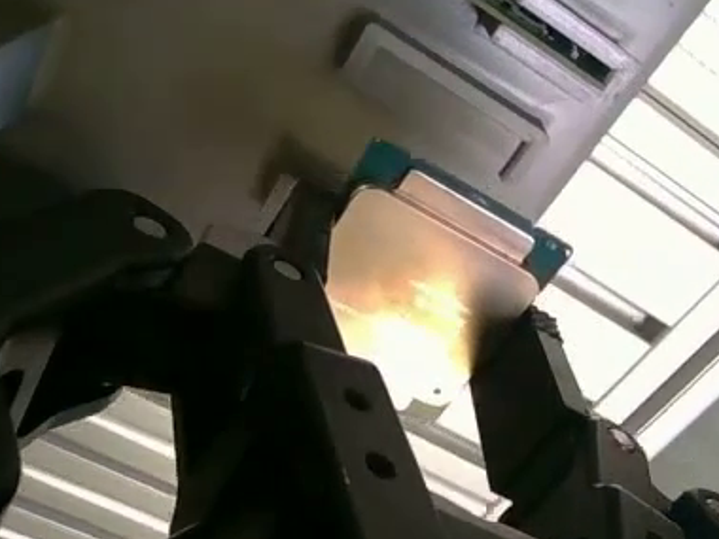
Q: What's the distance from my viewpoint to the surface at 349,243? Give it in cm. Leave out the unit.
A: 13.8
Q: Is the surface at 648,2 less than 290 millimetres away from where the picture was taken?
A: yep
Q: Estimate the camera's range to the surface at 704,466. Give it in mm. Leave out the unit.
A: 1366
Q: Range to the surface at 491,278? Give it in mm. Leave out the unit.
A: 141
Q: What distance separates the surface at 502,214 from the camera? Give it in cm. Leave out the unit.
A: 13.8
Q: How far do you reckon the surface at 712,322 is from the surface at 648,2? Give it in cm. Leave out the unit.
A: 11.5
